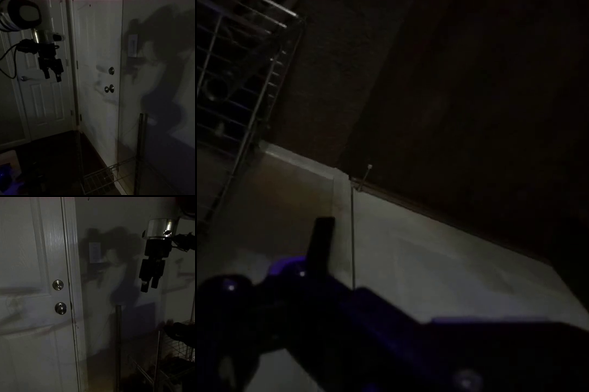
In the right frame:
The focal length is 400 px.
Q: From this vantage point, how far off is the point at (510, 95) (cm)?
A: Estimated at 84.7 centimetres.
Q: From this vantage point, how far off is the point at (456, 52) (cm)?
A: Estimated at 80.0 centimetres.
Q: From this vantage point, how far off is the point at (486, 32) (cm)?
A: Estimated at 79.0 centimetres.
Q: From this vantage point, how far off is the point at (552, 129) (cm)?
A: Estimated at 88.6 centimetres.
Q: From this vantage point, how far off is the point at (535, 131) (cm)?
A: Estimated at 88.4 centimetres.
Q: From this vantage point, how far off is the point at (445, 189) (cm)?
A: Estimated at 92.3 centimetres.
